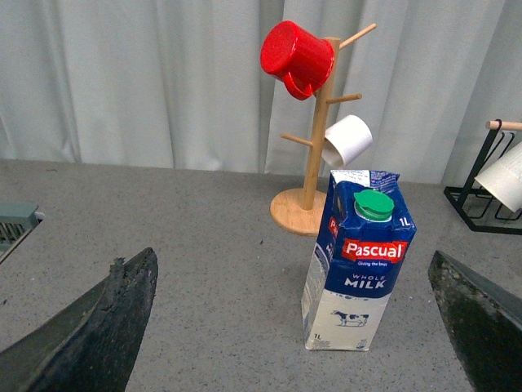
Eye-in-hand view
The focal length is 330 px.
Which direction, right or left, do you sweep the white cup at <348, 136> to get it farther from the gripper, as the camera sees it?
right
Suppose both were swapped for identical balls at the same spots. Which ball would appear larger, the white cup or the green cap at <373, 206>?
the green cap
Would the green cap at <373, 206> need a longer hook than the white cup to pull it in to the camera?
no
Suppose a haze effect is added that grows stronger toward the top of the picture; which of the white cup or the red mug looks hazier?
the red mug
